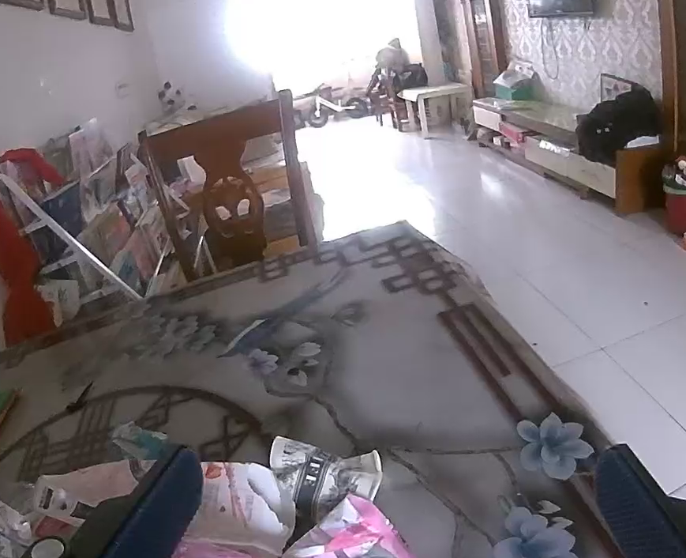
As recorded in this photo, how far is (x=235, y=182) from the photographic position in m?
1.209

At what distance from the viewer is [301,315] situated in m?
0.571

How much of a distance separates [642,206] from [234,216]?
2.114 m

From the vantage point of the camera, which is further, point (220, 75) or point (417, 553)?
point (220, 75)

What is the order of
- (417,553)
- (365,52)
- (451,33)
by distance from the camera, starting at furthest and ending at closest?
(365,52)
(451,33)
(417,553)

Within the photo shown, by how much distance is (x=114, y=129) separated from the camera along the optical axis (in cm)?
211.2

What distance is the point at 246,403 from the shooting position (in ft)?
1.483

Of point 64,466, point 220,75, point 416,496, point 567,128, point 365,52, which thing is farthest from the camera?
point 365,52

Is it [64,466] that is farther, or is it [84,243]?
[84,243]

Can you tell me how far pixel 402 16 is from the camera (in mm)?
4743

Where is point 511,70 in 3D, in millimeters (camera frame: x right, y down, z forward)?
(1312, -1708, 3507)

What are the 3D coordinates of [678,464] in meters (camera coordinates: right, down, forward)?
(0.861, 0.472, 0.971)

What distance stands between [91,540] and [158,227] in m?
1.672

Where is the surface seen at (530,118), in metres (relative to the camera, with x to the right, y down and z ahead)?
(1.205, -1.075, 2.912)

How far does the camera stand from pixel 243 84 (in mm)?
3500

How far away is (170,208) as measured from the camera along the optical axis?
124.7 cm

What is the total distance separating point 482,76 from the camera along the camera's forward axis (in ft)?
13.066

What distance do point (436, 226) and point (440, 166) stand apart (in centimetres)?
111.2

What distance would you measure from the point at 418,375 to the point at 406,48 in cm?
518.8

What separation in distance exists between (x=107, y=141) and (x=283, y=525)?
1.896m

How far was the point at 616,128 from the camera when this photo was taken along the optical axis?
7.132 feet

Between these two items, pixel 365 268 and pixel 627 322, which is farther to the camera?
pixel 627 322

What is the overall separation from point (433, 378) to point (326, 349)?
12.6 cm
